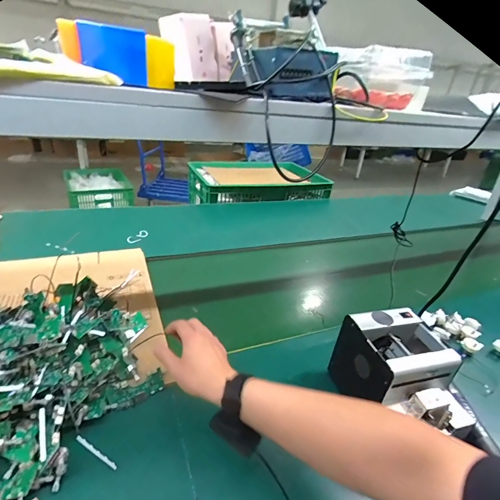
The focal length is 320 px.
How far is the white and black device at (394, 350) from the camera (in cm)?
52.3
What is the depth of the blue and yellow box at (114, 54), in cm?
42.7
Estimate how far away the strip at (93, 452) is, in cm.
41.2
